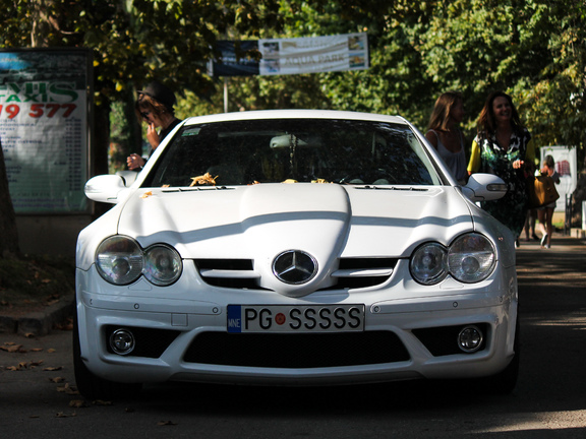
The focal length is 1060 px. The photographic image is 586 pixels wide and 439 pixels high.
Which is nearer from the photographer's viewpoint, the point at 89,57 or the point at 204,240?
the point at 204,240

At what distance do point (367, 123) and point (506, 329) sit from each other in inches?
73.0

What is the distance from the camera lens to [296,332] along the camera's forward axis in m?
4.35

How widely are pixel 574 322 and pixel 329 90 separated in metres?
32.0

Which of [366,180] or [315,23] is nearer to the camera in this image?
[366,180]

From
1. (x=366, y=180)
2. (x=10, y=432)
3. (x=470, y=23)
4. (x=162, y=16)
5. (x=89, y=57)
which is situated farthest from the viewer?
(x=470, y=23)

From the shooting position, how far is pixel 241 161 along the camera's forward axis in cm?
575

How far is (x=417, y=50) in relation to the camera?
3566 centimetres

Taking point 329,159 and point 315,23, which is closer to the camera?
point 329,159

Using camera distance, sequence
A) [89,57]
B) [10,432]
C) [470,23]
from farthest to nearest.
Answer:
1. [470,23]
2. [89,57]
3. [10,432]

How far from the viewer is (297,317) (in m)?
4.35

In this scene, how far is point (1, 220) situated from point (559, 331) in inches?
192

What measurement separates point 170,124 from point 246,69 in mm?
24193

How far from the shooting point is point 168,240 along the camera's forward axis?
14.9ft

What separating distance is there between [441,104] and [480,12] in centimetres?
2078

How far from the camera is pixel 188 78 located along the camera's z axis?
16.3 meters

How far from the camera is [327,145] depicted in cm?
584

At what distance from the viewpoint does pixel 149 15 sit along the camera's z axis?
13957 millimetres

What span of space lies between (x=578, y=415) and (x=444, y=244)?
3.06 feet

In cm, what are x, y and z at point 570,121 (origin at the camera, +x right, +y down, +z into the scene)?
(619, -219, 2372)

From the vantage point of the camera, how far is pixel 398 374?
176 inches

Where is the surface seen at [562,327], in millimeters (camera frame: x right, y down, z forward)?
(1938, 780, 7652)

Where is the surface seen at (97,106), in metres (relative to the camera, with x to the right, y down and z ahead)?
(-3.06, -1.77, 16.60)
